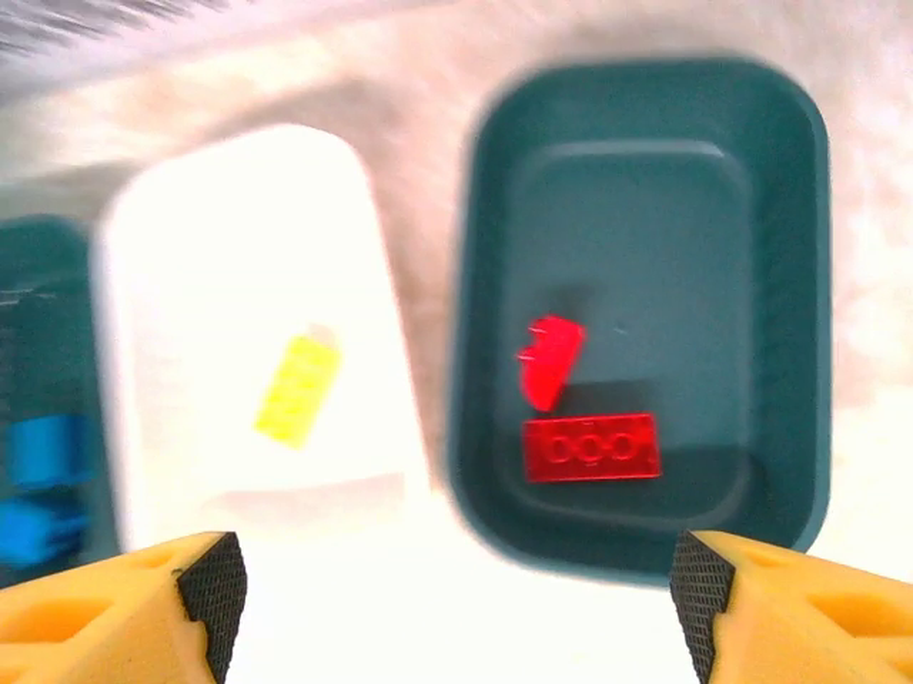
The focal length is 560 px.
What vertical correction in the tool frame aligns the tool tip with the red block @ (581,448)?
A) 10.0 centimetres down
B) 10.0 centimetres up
A) 10.0 centimetres down

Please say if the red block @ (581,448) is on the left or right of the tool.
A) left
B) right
B) right

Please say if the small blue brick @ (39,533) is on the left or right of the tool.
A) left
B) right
A) left

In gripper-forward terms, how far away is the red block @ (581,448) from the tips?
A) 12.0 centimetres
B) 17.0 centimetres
B) 17.0 centimetres

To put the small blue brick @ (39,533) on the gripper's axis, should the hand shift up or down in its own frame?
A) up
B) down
B) down

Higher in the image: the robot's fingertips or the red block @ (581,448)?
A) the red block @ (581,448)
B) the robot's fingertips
A) the red block @ (581,448)

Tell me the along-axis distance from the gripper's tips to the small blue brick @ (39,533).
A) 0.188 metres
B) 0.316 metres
A) 0.188 metres

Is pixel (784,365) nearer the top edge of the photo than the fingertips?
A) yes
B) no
A) yes

